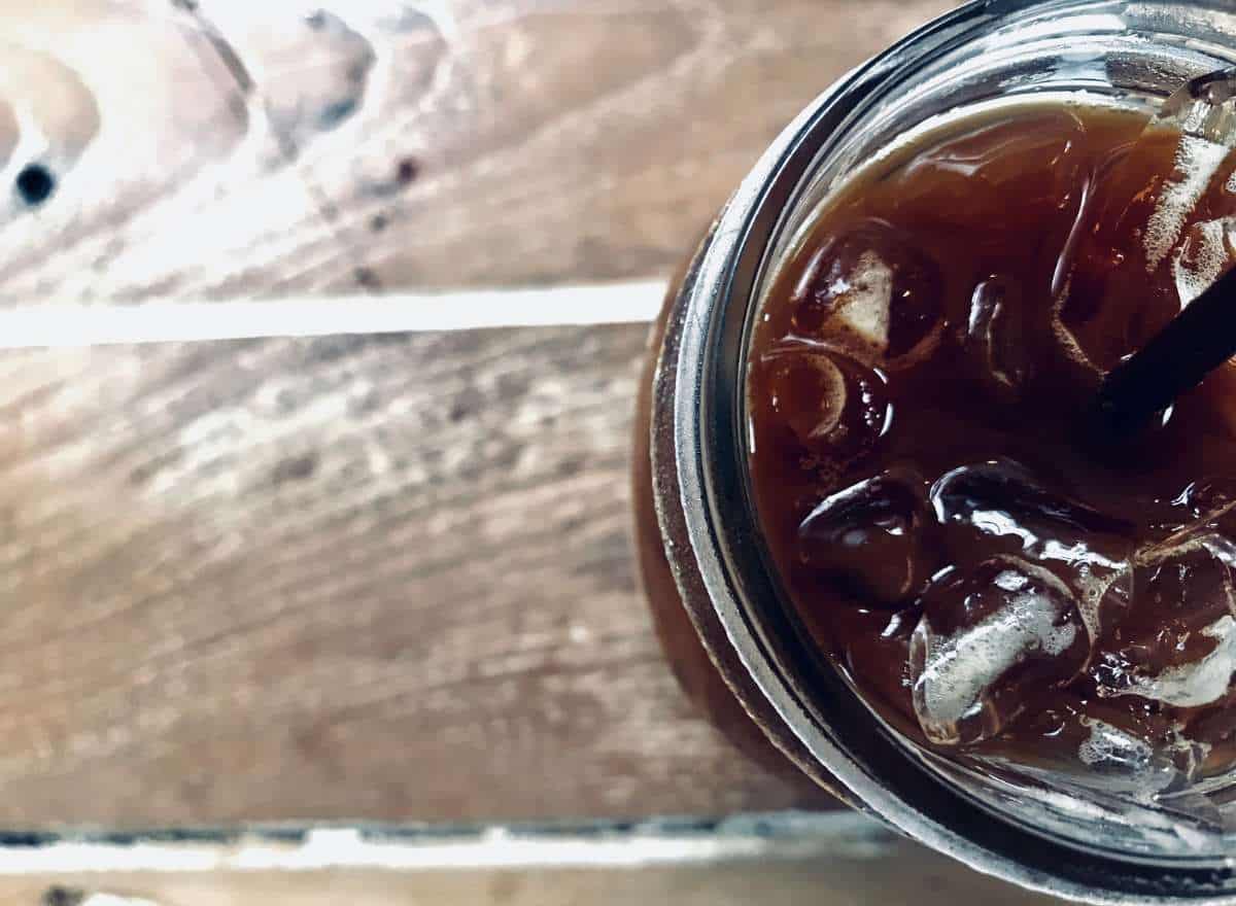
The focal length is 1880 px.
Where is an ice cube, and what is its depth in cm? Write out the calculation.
Position in the image: (1038, 528)
Endpoints: (941, 476), (1127, 580)
Size in pixels = √((1127 - 941)² + (580 - 476)²) = 213 px
Actual size ≈ 1.9 cm
Distance from the camera = focal length · actual size / size in pixels = 1880 · 1.9 / 213 = 16.8 cm
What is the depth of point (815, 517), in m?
0.167
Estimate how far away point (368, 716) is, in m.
0.221
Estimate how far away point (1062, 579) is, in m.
0.168
